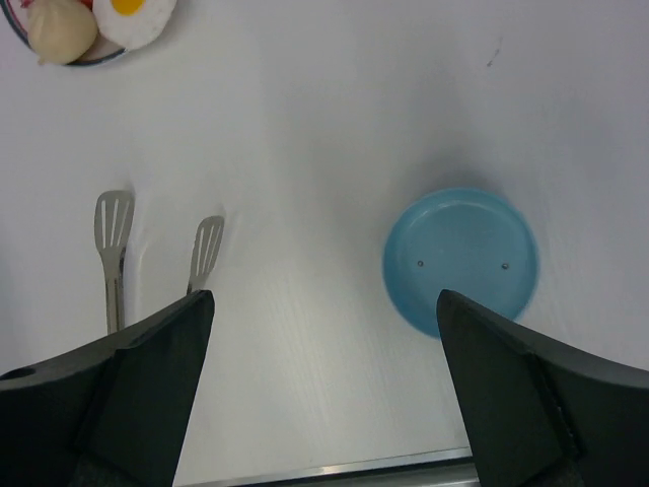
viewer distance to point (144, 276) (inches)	15
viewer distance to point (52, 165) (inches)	16
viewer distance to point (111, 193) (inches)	15
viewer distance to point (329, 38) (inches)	13
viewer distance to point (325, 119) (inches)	13
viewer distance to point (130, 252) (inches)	15
